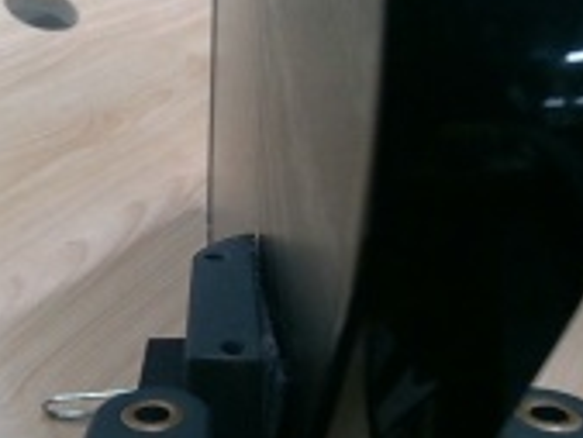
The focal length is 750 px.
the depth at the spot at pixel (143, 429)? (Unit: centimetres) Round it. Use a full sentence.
The spot at pixel (143, 429) is at a depth of 7 centimetres.
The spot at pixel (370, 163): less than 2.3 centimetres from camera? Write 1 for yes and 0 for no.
0
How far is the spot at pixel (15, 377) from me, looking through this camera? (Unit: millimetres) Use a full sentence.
In camera coordinates, the spot at pixel (15, 377) has a depth of 312 millimetres.
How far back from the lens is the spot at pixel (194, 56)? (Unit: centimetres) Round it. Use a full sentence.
The spot at pixel (194, 56) has a depth from the camera of 54 centimetres.
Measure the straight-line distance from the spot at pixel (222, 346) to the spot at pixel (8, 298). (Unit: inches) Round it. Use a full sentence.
From the spot at pixel (222, 346) to the spot at pixel (8, 298) it is 11 inches.
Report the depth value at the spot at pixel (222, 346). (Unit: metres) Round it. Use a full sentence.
The estimated depth of the spot at pixel (222, 346) from the camera is 0.09 metres.
